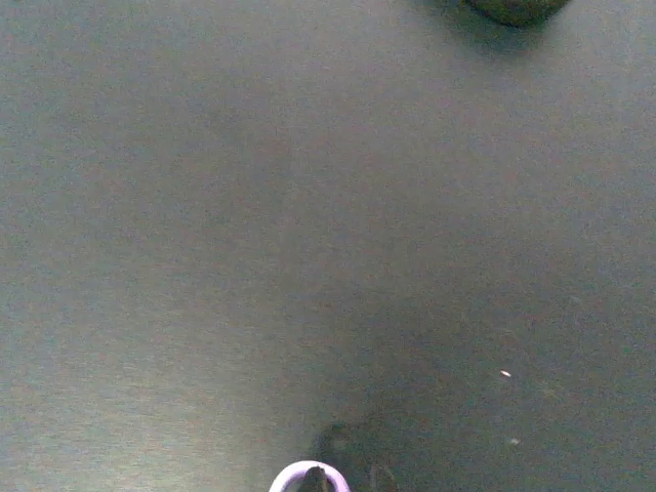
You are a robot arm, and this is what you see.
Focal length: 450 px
Input: From the camera, how far is the point at x=300, y=209?
A) 24.2 cm
B) 5.1 cm
C) 8.6 cm
D) 14.4 cm
Output: D) 14.4 cm
Input: Measure how far the point at x=497, y=85 and the point at x=70, y=233 are from each other.
A) 10.4 cm
B) 22.4 cm
C) 15.2 cm
Output: C) 15.2 cm
Input: Quick one: the point at x=321, y=343 or the point at x=171, y=77, which is farther out from the camera?
A) the point at x=321, y=343
B) the point at x=171, y=77
Output: B) the point at x=171, y=77
Input: Please determine how far apart the point at x=171, y=77 and the point at x=300, y=209 are.
A) 7.0 cm
B) 1.0 cm
C) 3.7 cm
D) 2.0 cm
Output: A) 7.0 cm
